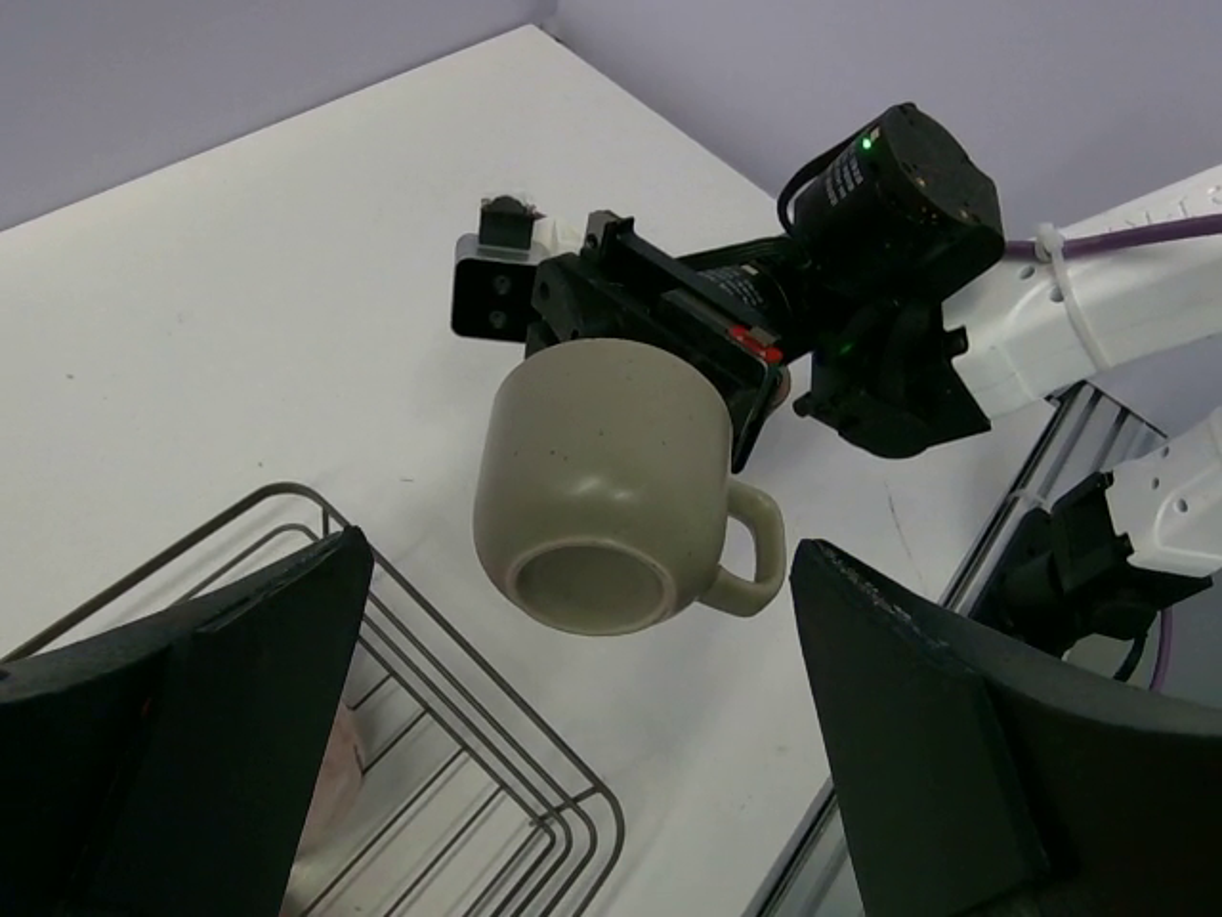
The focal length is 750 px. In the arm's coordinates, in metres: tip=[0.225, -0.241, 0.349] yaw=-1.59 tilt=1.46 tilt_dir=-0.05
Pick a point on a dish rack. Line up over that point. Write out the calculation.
Dish rack: at (482, 816)
Spot straight below the gripper: (548, 624)
Gap right in the picture ≈ 0.007 m, after correcting for the viewing angle (in raw pixels, the point is left of the landing spot)
Gap up in the picture ≈ -0.004 m
Picture right, in the arm's axes = (cos(yaw), sin(yaw)) = (cos(-1.59), sin(-1.59)) = (-0.019, -1.000)
Picture up, in the arm's axes = (-sin(yaw), cos(yaw)) = (1.000, -0.019)
Move = gap right × picture right + gap up × picture up = 0.007 × (-0.019, -1.000) + (-0.004) × (1.000, -0.019) = (-0.004, -0.007) m
Goal = tip + move = (0.225, -0.241) + (-0.004, -0.007) = (0.221, -0.248) m
Distance to move = √((-0.004)² + (-0.007)²) = 0.008 m
Lined up to begin with (within 0.02 m)? 0.008 < 0.02, so yes
